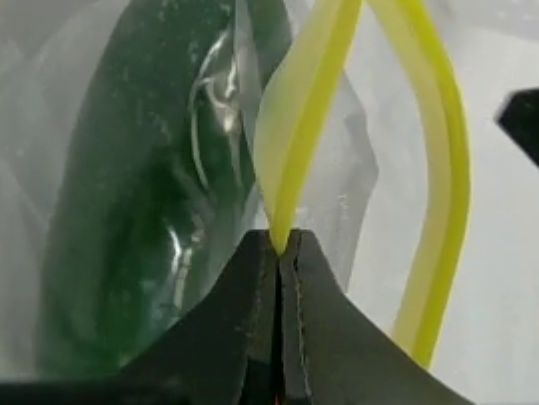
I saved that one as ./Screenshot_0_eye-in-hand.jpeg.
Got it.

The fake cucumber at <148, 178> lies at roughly 15.4 cm from the camera.
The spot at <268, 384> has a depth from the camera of 8.4 cm.
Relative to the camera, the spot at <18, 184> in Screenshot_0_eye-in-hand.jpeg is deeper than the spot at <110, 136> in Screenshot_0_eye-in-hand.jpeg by 5.2 cm.
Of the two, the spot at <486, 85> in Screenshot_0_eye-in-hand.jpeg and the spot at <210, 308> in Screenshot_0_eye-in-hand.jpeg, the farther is the spot at <486, 85> in Screenshot_0_eye-in-hand.jpeg.
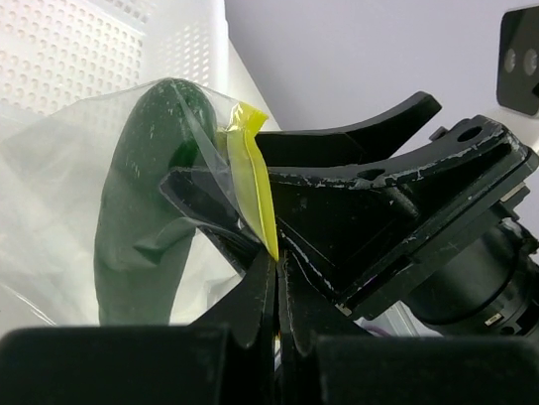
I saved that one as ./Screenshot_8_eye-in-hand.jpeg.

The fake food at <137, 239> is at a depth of 16.6 cm.
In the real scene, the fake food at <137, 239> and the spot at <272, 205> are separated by 6.6 cm, point to point.
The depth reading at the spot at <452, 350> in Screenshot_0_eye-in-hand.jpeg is 40.5 cm.
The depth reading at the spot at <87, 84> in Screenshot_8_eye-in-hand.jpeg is 39.8 cm.
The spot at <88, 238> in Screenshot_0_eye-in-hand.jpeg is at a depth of 16.0 cm.
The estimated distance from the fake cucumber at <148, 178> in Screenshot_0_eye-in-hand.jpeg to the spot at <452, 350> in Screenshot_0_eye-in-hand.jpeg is 28.8 cm.
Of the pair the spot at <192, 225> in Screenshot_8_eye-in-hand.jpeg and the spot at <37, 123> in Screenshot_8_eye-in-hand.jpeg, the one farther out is the spot at <37, 123> in Screenshot_8_eye-in-hand.jpeg.
